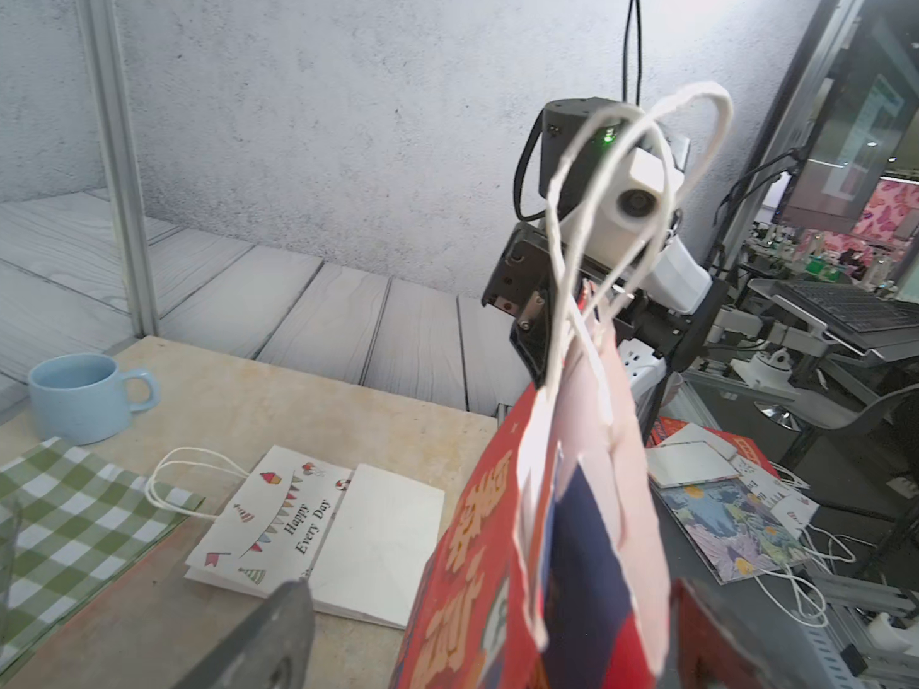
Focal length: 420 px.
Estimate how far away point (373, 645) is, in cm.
46.0
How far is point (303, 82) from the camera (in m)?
0.648
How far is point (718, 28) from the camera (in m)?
0.586
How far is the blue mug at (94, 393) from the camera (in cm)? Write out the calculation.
True size ≈ 11.3 cm
Endpoints: (88, 353), (102, 439)
Size in pixels = √((102 − 88)² + (439 − 353)²) = 87 px
Depth = focal length × true size / size in pixels = 420 × 11.3 / 87 = 54.6 cm
